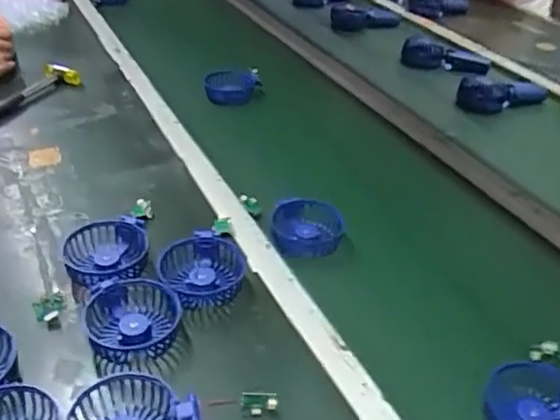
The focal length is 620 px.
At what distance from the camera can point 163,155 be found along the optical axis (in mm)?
798

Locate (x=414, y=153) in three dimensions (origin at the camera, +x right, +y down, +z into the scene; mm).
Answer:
(220, -93, 1013)

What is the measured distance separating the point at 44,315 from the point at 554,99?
3.137 feet

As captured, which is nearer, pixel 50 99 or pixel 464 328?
pixel 464 328

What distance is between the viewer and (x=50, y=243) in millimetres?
678

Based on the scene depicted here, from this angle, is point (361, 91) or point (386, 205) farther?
point (361, 91)

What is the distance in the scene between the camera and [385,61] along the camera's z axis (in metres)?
1.268

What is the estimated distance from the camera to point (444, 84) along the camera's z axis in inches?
44.93

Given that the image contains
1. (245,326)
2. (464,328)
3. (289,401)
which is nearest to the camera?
(289,401)

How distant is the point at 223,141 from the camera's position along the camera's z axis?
48.60 inches

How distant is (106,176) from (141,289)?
226mm

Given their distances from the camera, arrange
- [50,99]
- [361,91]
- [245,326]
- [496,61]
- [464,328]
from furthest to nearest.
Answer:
1. [496,61]
2. [361,91]
3. [50,99]
4. [464,328]
5. [245,326]

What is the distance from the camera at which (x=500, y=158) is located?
1.014 meters

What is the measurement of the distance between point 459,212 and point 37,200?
1.892 ft

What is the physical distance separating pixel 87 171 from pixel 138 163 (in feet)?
0.211

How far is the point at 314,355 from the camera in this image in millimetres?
574

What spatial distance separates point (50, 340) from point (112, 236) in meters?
0.127

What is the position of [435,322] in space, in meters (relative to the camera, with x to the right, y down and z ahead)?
(0.215, 0.155, 0.857)

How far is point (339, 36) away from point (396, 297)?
2.002ft

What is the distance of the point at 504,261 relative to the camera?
842 millimetres

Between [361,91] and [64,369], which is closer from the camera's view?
[64,369]

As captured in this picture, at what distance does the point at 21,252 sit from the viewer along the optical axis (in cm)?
65.8

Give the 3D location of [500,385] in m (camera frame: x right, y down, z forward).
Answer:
(0.203, 0.161, 0.573)
